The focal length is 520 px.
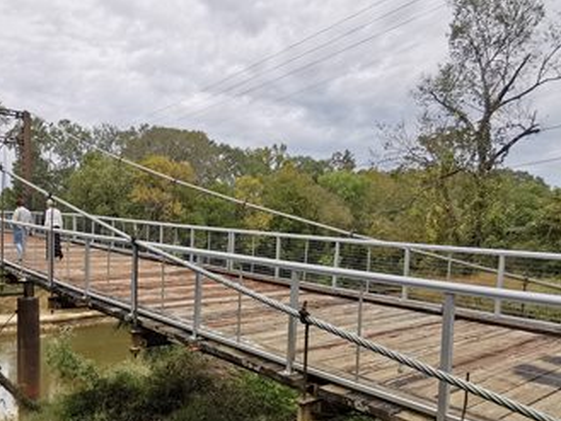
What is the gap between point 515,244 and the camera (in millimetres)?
15754

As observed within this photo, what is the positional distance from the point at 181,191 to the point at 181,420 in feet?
73.6

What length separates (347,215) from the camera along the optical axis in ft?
89.4

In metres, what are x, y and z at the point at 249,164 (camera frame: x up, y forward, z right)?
(3.72, 44.40, -2.82)

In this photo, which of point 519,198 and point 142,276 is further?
point 519,198

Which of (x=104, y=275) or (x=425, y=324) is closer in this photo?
(x=425, y=324)

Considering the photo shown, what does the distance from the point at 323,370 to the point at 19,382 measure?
319 inches

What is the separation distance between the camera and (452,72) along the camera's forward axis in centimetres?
1482

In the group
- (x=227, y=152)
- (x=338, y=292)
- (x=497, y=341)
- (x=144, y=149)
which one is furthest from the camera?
(x=227, y=152)

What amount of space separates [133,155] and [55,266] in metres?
30.4

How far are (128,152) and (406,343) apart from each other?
119 feet

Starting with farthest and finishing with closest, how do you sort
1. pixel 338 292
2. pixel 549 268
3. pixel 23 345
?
pixel 549 268 > pixel 23 345 > pixel 338 292

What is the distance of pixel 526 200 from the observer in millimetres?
18675

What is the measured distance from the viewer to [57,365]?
29.4 ft

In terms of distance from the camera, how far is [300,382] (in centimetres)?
383

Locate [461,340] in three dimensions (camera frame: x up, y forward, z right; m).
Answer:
(-1.19, 4.98, 1.58)

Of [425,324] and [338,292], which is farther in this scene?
[338,292]

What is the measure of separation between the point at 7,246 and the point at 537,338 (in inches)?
360

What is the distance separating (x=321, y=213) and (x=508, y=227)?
465 inches

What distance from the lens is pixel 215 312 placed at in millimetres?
5618

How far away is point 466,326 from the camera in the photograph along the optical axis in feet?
18.4

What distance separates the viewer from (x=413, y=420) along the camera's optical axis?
3.32 meters

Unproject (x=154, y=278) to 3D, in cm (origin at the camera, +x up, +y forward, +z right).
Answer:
(-101, 749, -188)
